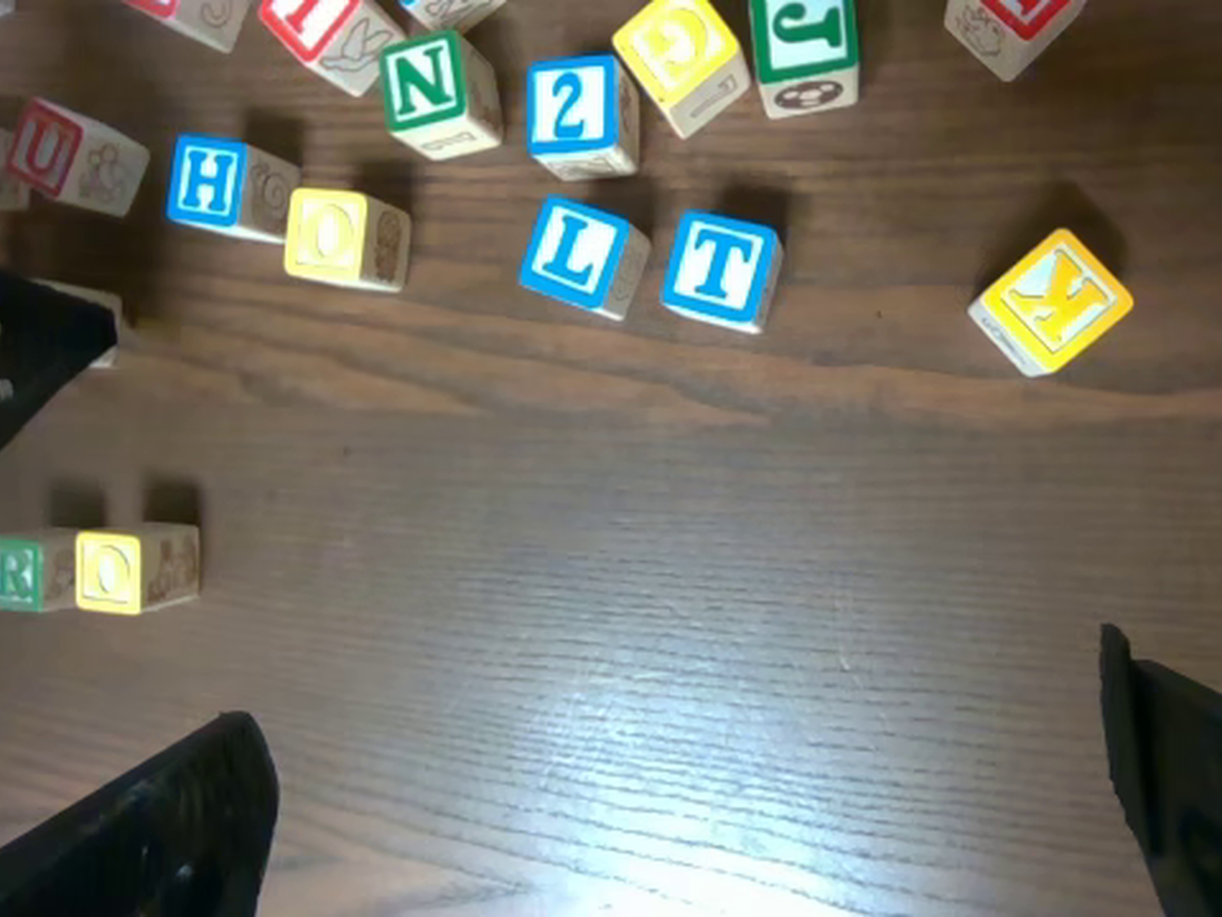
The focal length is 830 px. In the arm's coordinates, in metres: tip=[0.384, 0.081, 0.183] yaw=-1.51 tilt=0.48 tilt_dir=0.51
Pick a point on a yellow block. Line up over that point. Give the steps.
Yellow block: pixel (1057, 301)
Spot straight below the gripper: (787, 562)
Error right in the image ≈ 0.077 m
Error up in the image ≈ 0.079 m
Image right, in the arm's axes = (cos(yaw), sin(yaw)) = (cos(-1.51), sin(-1.51)) = (0.061, -0.998)
Image up, in the arm's axes = (-sin(yaw), cos(yaw)) = (0.998, 0.061)
Move = error right * image right + error up * image up = 0.077 * (0.061, -0.998) + 0.079 * (0.998, 0.061) = (0.084, -0.072) m
New position = tip + move = (0.384, 0.081) + (0.084, -0.072) = (0.468, 0.009) m
Distance to move = sqrt(0.084^2 + (-0.072)^2) = 0.111 m
Already lined up (within 0.02 m)? 0.111 >= 0.02, so no
